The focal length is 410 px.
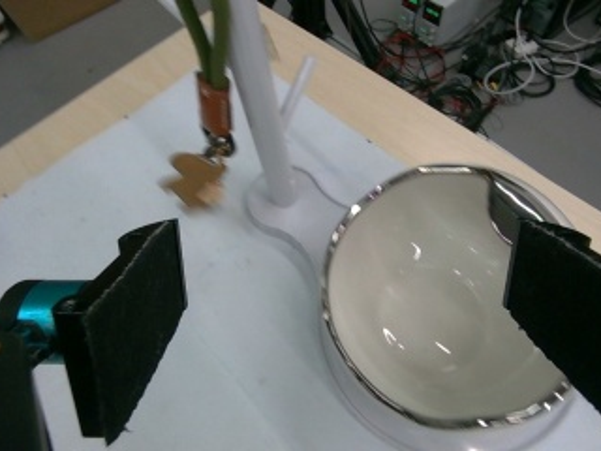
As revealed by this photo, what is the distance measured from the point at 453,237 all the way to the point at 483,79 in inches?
44.67

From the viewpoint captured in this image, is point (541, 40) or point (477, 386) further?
point (541, 40)

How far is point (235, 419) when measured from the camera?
0.261 m

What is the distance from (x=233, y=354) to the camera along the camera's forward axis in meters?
0.280

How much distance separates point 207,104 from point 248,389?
18.1 cm

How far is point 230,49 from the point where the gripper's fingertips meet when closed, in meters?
0.121

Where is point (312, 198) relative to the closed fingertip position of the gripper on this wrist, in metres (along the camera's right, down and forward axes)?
(0.000, -0.027, 0.204)

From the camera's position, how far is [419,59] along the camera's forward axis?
4.157 feet

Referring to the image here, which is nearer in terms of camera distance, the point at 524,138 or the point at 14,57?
the point at 524,138

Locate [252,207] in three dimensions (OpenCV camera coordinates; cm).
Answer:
(-3.7, -1.4, 31.9)

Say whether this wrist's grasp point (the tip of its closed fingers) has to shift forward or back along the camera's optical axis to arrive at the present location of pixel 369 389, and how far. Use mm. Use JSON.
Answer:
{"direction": "forward", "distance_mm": 84}

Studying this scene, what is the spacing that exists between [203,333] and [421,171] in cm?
18.4

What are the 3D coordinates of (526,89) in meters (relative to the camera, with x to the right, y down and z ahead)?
(0.662, -0.399, 1.184)

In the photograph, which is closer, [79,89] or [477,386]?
[477,386]

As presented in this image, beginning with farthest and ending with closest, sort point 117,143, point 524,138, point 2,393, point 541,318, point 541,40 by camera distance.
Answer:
point 541,40 > point 524,138 > point 117,143 > point 541,318 > point 2,393

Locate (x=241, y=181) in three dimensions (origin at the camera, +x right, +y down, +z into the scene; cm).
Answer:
(-5.0, -3.7, 34.6)

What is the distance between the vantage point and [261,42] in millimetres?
191

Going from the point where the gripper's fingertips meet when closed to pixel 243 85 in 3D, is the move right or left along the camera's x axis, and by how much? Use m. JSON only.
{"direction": "left", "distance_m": 0.038}

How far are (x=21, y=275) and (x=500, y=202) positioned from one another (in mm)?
348

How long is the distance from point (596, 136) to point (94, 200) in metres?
1.245

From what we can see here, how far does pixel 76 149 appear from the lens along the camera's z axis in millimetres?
382

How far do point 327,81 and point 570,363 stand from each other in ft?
1.234

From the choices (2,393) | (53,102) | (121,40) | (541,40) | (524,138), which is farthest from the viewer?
(121,40)

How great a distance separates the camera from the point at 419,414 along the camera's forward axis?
18.7 centimetres

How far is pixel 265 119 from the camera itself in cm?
22.9

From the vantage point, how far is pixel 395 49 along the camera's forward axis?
1.291 m

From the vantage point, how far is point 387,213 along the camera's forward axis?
0.231m
